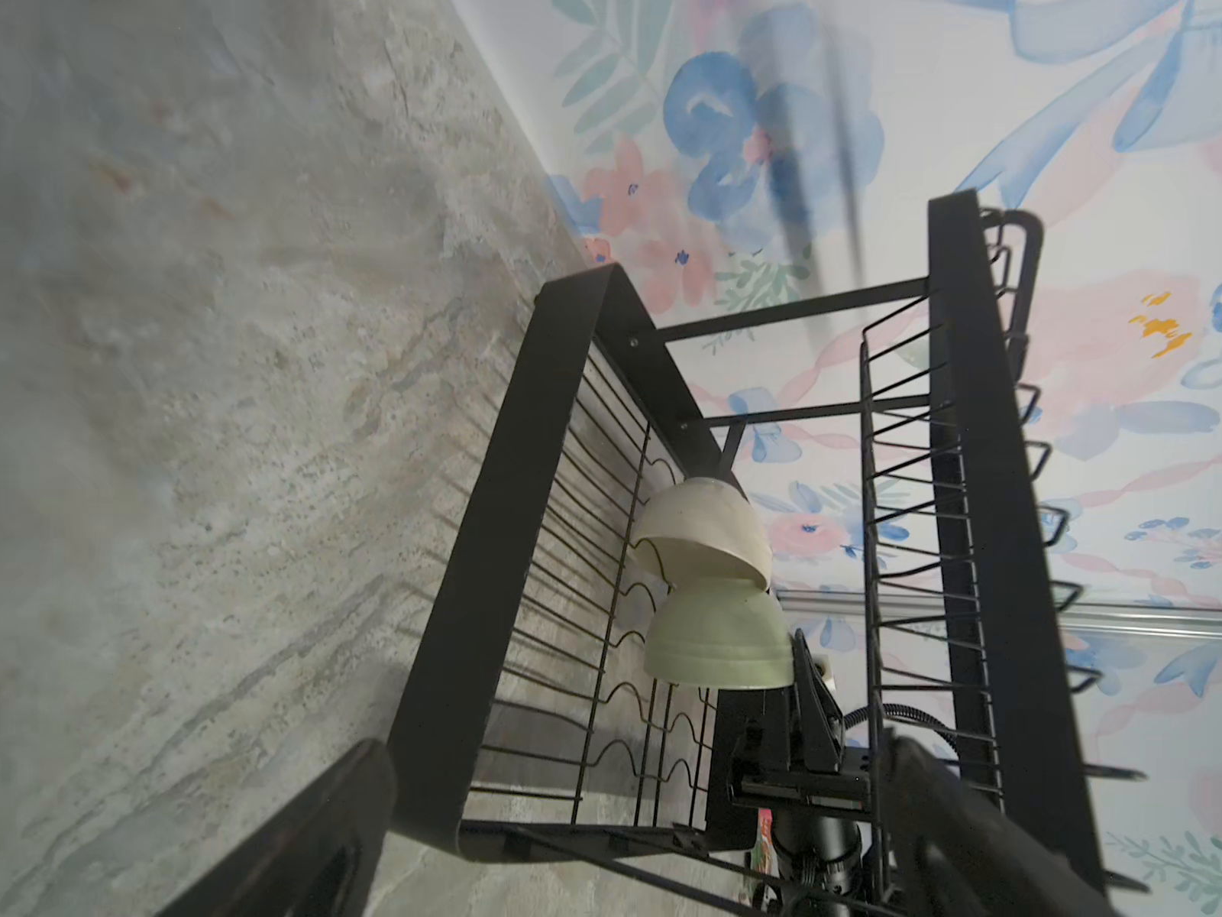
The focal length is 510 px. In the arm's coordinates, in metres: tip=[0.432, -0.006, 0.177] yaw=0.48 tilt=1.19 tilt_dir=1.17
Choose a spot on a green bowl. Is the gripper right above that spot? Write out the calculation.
Green bowl: at (712, 636)
Going straight down, the gripper lands at: (199, 672)
Offset right in the image ≈ 0.241 m
Offset up in the image ≈ -0.014 m, ignoring height (the point only appears above the landing spot because of the viewpoint)
Image right, in the arm's axes = (cos(yaw), sin(yaw)) = (cos(0.48), sin(0.48)) = (0.887, 0.462)
Image up, in the arm's axes = (-sin(yaw), cos(yaw)) = (-0.462, 0.887)
Move = offset right × image right + offset up × image up = 0.241 × (0.887, 0.462) + (-0.014) × (-0.462, 0.887) = (0.220, 0.099) m
Goal = tip + move = (0.432, -0.006) + (0.220, 0.099) = (0.652, 0.093) m
Length of the move = √(0.220² + 0.099²) = 0.241 m
Lined up (within 0.02 m)? 0.241 ≥ 0.02, so no
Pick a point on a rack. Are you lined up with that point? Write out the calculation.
Rack: at (473, 556)
Going straight down, the gripper lands at: (199, 672)
Offset right in the image ≈ 0.082 m
Offset up in the image ≈ 0.035 m
Image right, in the arm's axes = (cos(yaw), sin(yaw)) = (cos(0.48), sin(0.48)) = (0.887, 0.462)
Image up, in the arm's axes = (-sin(yaw), cos(yaw)) = (-0.462, 0.887)
Move = offset right × image right + offset up × image up = 0.082 × (0.887, 0.462) + 0.035 × (-0.462, 0.887) = (0.057, 0.069) m
Goal = tip + move = (0.432, -0.006) + (0.057, 0.069) = (0.489, 0.063) m
Length of the move = √(0.057² + 0.069²) = 0.089 m
Lined up (within 0.02 m)? 0.089 ≥ 0.02, so no
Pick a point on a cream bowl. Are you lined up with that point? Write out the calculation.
Cream bowl: at (698, 524)
Going straight down, the gripper lands at: (199, 672)
Offset right in the image ≈ 0.249 m
Offset up in the image ≈ 0.055 m
Image right, in the arm's axes = (cos(yaw), sin(yaw)) = (cos(0.48), sin(0.48)) = (0.887, 0.462)
Image up, in the arm's axes = (-sin(yaw), cos(yaw)) = (-0.462, 0.887)
Move = offset right × image right + offset up × image up = 0.249 × (0.887, 0.462) + 0.055 × (-0.462, 0.887) = (0.195, 0.164) m
Goal = tip + move = (0.432, -0.006) + (0.195, 0.164) = (0.627, 0.158) m
Length of the move = √(0.195² + 0.164²) = 0.255 m
Lined up (within 0.02 m)? 0.255 ≥ 0.02, so no
